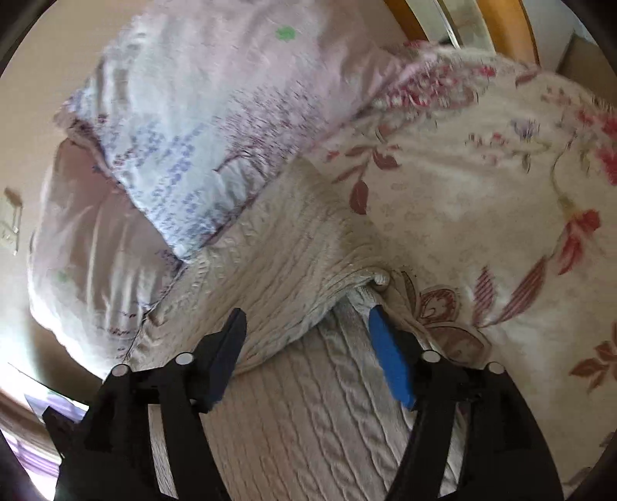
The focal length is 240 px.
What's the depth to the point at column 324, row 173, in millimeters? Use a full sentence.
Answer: The distance between the lens and the point at column 324, row 173 is 228 millimeters.
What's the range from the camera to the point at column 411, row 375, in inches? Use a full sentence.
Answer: In camera coordinates, the point at column 411, row 375 has a depth of 2.6 inches.
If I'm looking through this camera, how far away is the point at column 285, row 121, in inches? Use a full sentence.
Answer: In camera coordinates, the point at column 285, row 121 has a depth of 8.6 inches.
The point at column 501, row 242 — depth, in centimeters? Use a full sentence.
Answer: The point at column 501, row 242 has a depth from the camera of 9.6 centimeters.
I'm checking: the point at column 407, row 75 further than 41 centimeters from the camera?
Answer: No
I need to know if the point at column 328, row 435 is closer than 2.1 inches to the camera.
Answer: No
